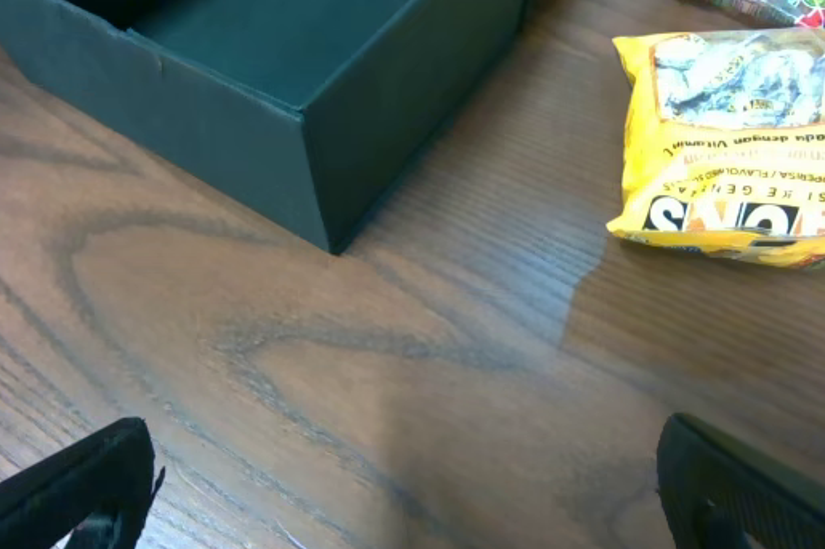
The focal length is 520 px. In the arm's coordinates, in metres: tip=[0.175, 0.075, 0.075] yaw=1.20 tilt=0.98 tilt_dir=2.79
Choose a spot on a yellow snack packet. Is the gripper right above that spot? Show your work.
Yellow snack packet: at (745, 186)
Going straight down, the gripper lands at: (403, 513)
Error right in the picture: about 0.124 m
Error up in the picture: about 0.104 m
Picture right, in the arm's axes = (cos(yaw), sin(yaw)) = (cos(1.20), sin(1.20)) = (0.362, 0.932)
Picture up, in the arm's axes = (-sin(yaw), cos(yaw)) = (-0.932, 0.362)
Move = error right * picture right + error up * picture up = 0.124 * (0.362, 0.932) + 0.104 * (-0.932, 0.362) = (-0.052, 0.153) m
Target = tip + move = (0.175, 0.075) + (-0.052, 0.153) = (0.123, 0.228) m
Distance to move = sqrt((-0.052)^2 + 0.153^2) = 0.162 m
Lined up (within 0.02 m)? 0.162 >= 0.02, so no
